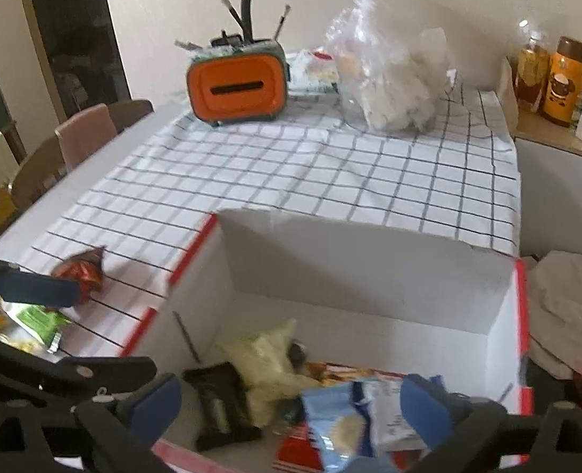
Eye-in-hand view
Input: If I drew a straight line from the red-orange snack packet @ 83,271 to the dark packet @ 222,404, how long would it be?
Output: 24.3 centimetres
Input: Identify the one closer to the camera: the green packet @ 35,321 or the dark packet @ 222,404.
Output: The dark packet
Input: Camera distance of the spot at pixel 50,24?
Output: 248.0 centimetres
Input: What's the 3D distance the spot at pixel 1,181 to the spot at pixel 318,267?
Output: 205.1 centimetres
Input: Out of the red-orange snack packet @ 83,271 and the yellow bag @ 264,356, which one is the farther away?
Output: The red-orange snack packet
